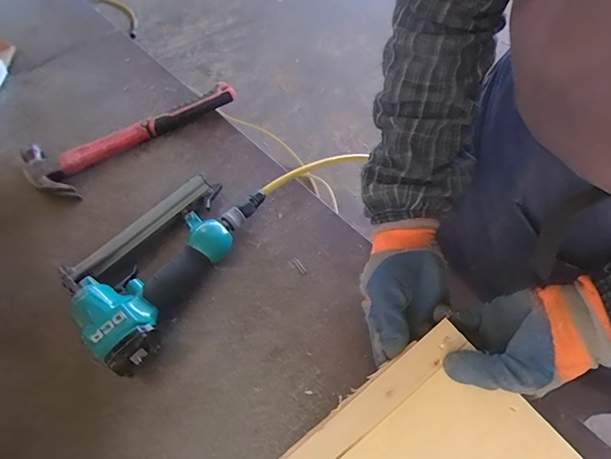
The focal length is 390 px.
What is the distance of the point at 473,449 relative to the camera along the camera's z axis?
0.342 metres

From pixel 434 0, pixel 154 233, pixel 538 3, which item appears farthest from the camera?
pixel 154 233

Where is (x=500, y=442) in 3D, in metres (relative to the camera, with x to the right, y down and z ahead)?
(0.171, 0.186, 0.339)

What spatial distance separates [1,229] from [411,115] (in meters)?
0.582

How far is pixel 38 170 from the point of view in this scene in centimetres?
58.9

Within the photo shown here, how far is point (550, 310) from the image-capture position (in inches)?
13.18

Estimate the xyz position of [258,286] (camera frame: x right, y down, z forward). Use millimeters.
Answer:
(-58, 71, 483)

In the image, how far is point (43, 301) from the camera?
50.6cm

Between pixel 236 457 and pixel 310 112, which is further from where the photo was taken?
pixel 310 112

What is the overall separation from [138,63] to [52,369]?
0.541 metres

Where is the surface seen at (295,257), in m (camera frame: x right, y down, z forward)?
(-0.013, 0.036, 0.502)

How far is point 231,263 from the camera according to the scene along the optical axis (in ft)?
1.642

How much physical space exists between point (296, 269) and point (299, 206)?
0.321 feet

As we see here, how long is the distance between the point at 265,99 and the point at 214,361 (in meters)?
1.482

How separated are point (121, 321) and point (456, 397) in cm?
34.3

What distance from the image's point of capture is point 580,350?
0.318m

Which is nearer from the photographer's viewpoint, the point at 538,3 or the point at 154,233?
the point at 538,3

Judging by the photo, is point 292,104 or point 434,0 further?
point 292,104

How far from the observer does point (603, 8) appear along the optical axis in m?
0.222

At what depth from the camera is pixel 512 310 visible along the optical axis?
0.380 metres

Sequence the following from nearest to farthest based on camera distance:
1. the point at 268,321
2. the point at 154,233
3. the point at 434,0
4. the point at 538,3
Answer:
the point at 538,3 → the point at 434,0 → the point at 268,321 → the point at 154,233

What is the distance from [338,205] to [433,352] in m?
1.106

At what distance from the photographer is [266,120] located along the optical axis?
167.5 centimetres
